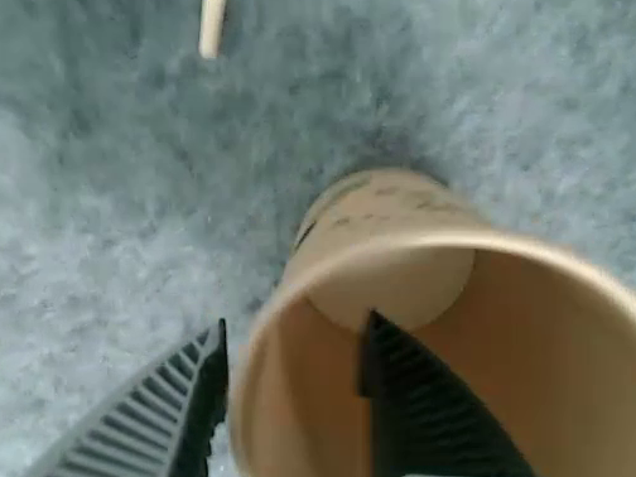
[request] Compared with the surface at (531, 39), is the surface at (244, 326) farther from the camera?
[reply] yep
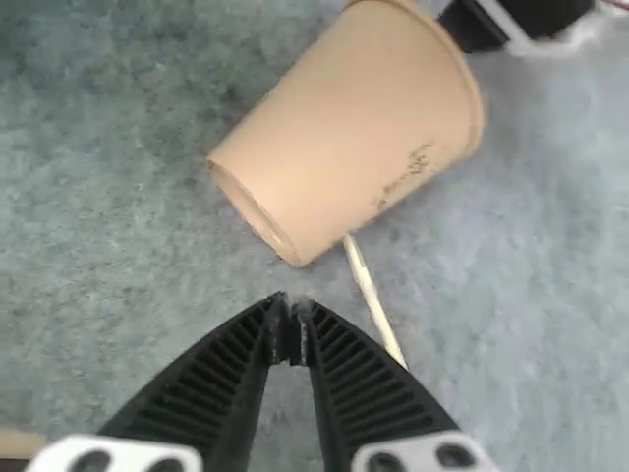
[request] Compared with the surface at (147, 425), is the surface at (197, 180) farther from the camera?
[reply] yep
